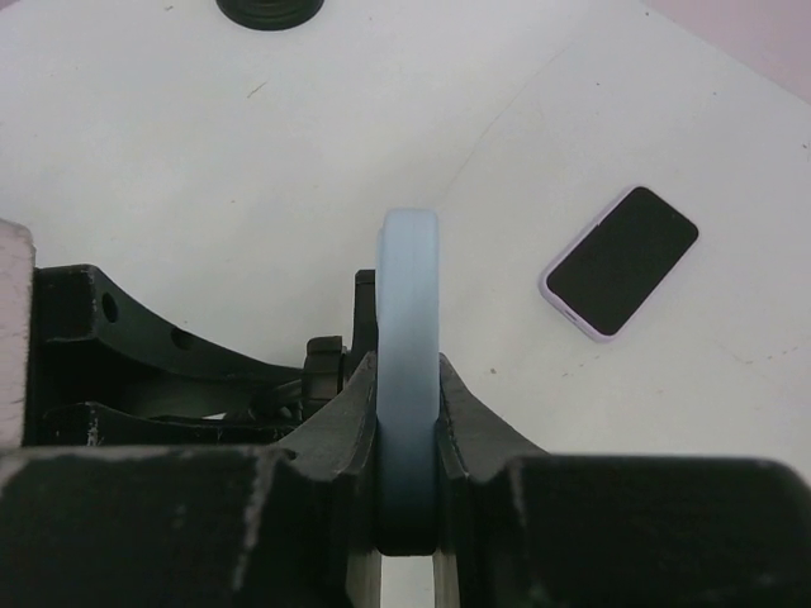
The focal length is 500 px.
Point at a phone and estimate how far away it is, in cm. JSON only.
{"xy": [606, 272], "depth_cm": 40.6}
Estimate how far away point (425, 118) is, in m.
0.46
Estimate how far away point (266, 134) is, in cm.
44.2
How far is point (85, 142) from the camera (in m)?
0.42
